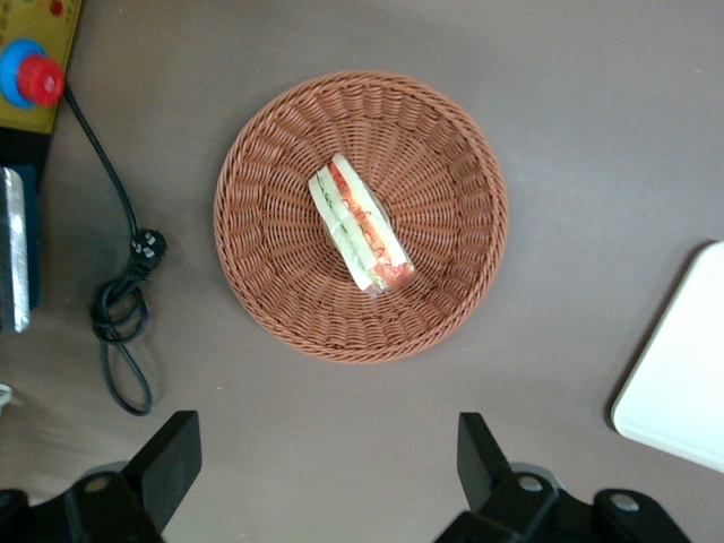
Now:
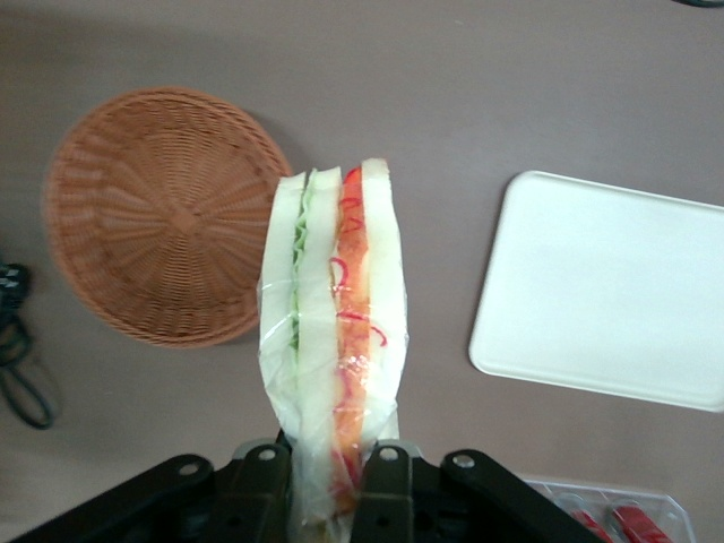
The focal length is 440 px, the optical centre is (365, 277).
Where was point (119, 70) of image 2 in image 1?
[325, 41]
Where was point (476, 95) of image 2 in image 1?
[692, 151]
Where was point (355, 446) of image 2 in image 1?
moved
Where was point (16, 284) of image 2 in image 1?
[153, 254]
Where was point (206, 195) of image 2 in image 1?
[390, 198]
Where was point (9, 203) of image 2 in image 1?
[162, 161]
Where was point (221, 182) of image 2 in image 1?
[410, 188]
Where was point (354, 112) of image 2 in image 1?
[565, 142]
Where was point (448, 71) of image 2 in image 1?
[671, 120]
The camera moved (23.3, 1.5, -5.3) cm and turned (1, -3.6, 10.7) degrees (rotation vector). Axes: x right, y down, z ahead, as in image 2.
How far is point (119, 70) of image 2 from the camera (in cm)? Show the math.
Same point in image 1: (325, 41)
Lens distortion: small
Without the rotation = (325, 41) rotated by (-1, 3.6, -10.7) degrees = (311, 61)
Disparity in x = 311 - 119 = 192 px
Pixels from centre = 311 - 365 = -54 px
Depth = (focal length × move right - pixels from centre × move ahead) / disparity = (440 × 23.3 - (-54) × (-5.3)) / 192 = (10252 - 286.2) / 192 = 9965.8 / 192 = 51.9 cm
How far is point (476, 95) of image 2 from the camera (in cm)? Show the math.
Same point in image 1: (692, 151)
Lens distortion: small
Without the rotation = (692, 151) rotated by (-1, 3.6, -10.7) degrees = (704, 90)
Disparity in x = 704 - 476 = 228 px
Pixels from centre = 704 - 365 = 339 px
Depth = (focal length × move right - pixels from centre × move ahead) / disparity = (440 × 23.3 - 339 × (-5.3)) / 228 = (10252 - (-1796.7)) / 228 = 12048.7 / 228 = 52.8 cm
